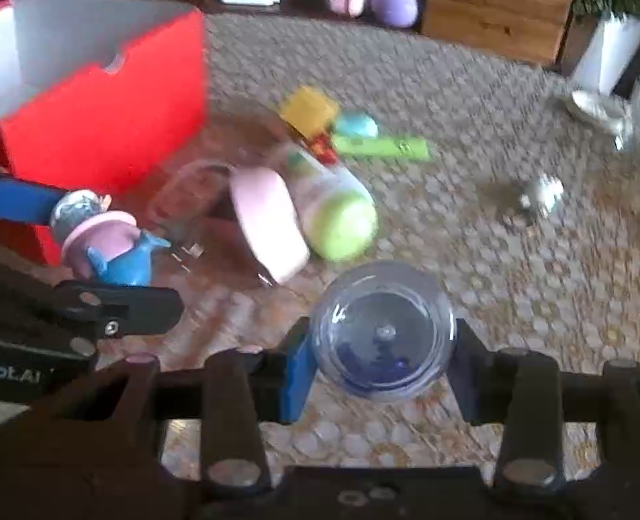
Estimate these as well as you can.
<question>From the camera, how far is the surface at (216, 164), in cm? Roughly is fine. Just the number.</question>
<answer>37</answer>
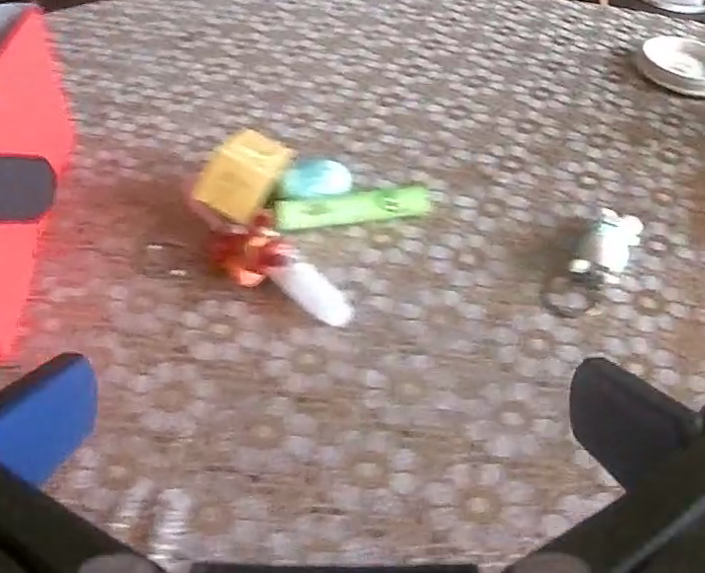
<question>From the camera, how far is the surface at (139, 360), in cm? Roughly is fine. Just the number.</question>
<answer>35</answer>
